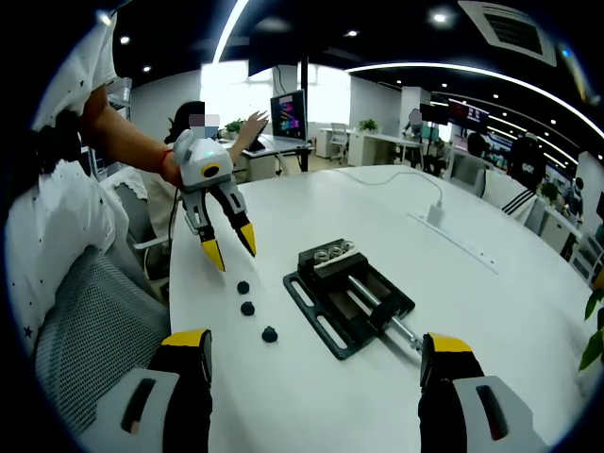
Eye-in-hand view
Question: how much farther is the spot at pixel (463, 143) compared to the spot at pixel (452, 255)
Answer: 1.349 m

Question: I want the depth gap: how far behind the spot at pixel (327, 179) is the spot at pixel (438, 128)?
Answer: 1.901 m

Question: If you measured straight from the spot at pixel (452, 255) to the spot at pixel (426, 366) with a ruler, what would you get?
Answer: 0.373 m

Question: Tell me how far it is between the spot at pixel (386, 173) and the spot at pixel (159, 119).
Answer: 4.237 m

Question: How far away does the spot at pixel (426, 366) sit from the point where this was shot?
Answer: 0.074 m

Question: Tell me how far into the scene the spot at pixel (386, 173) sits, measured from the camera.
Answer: 0.852 m

